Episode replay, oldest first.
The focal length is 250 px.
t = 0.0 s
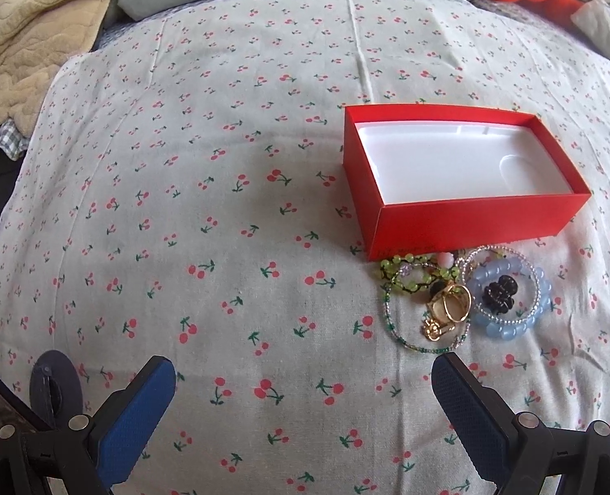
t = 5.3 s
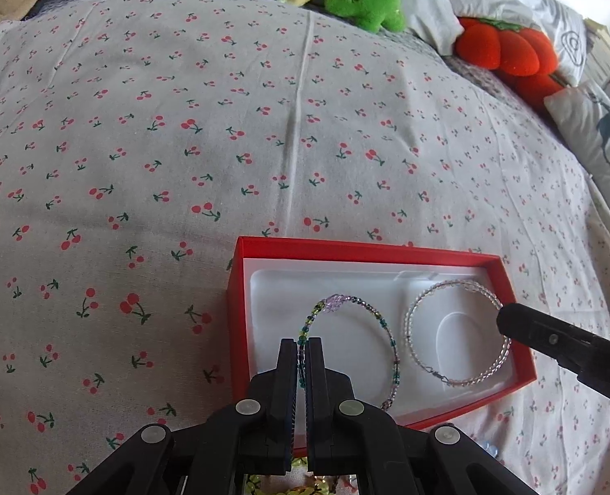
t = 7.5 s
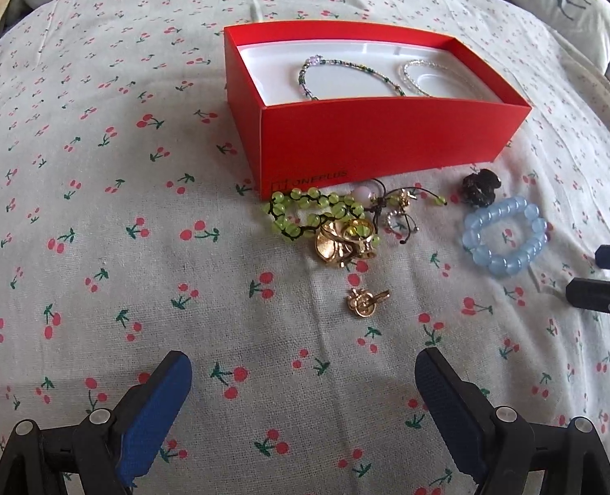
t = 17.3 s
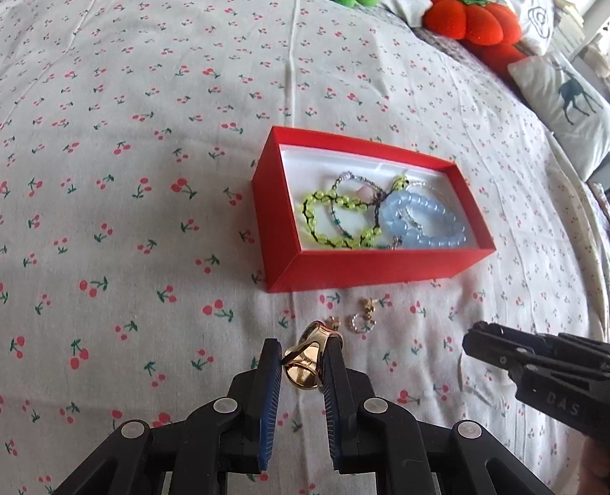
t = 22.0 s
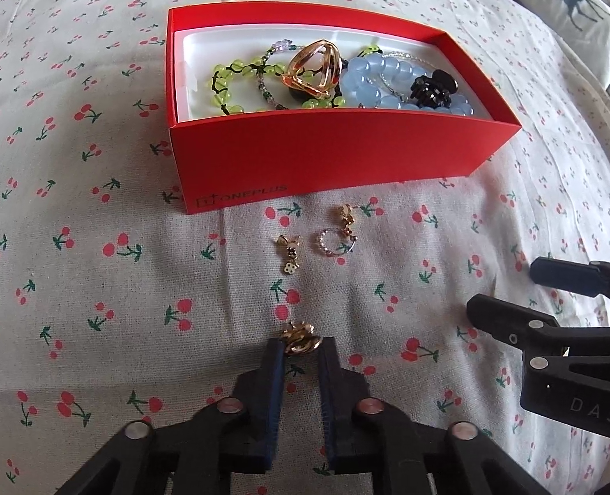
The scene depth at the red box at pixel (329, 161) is 12.6 centimetres.
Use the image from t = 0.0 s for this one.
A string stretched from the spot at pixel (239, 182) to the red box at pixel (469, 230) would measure 17.3 centimetres.
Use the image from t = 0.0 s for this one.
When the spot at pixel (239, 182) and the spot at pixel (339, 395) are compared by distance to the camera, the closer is the spot at pixel (339, 395).
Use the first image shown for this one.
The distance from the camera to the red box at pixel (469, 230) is 17.7 centimetres.
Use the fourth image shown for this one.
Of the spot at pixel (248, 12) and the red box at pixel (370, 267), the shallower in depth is the red box at pixel (370, 267).
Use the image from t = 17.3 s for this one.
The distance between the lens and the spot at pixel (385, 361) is 20.0 centimetres.
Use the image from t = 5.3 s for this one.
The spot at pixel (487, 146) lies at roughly 36.2 centimetres from the camera.
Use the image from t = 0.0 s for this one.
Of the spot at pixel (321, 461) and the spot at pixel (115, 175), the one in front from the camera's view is the spot at pixel (321, 461).
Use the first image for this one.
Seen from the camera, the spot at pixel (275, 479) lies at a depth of 13.1 centimetres.
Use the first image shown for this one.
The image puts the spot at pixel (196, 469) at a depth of 13.5 centimetres.
